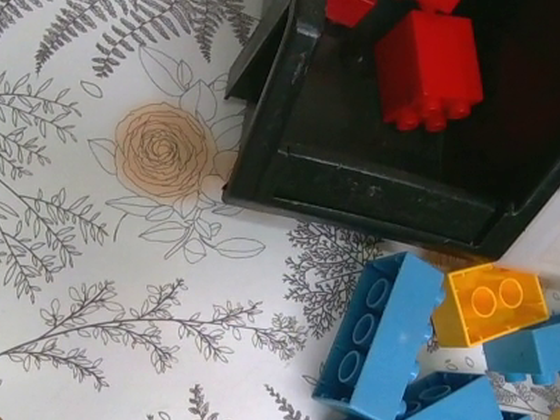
Q: Is the spot at (31, 183) nearer to the point the photo was taken from than the spot at (313, 250)? Write 1 for yes and 0 for no.
A: 1
Q: How far apart, point to point, are the blue bricks at (414, 406) and the spot at (116, 314) in centimeters?
A: Around 12.0 centimetres.
Q: What's the camera depth reading for the blue bricks at (414, 406) in centimeters?
A: Around 20.8 centimetres.
Q: Is the spot at (447, 386) more than 30 centimetres from where the picture was taken? Write 1 for yes and 0 for no.
A: 0
Q: Let me know the depth of the spot at (433, 191). Answer in centimeters.
A: Around 20.4 centimetres.
Q: What's the z-distance of the spot at (159, 391) from the camera in centimeters?
A: Around 19.2 centimetres.
Q: dist the spot at (313, 250) to the spot at (433, 191) in centimeters?
A: Around 5.6 centimetres.
